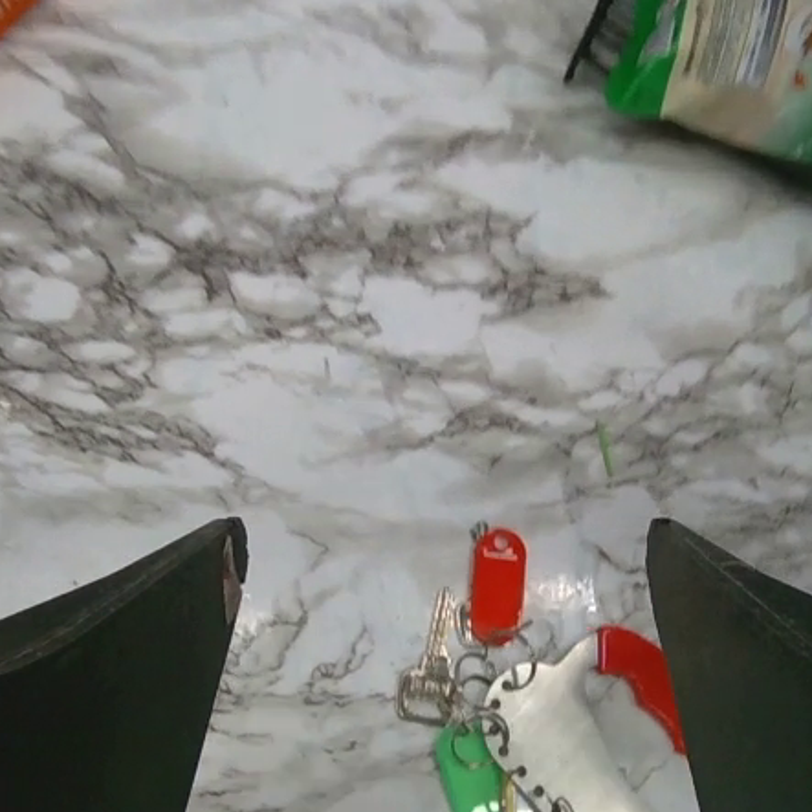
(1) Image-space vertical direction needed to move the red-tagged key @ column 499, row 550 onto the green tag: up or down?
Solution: down
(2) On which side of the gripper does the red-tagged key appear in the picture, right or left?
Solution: right
